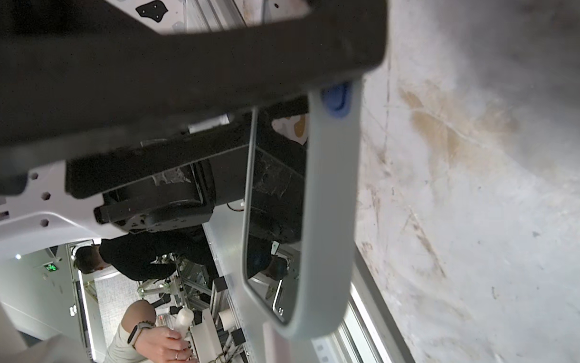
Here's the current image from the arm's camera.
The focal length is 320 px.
What's the depth of the spot at 518,319 in this frame (centimeters)? Round it.
About 13 cm.
What's the depth of the spot at 422,232 in this frame (centimeters)? Round it.
About 17 cm.
What's the depth of the spot at 375,143 in this frame (centimeters)? Round it.
About 19 cm.
What's the depth of the spot at 566,70 in this frame (centimeters)? Round it.
About 11 cm.
What's the depth of the spot at 409,347 in this frame (centimeters)? Round it.
About 19 cm.
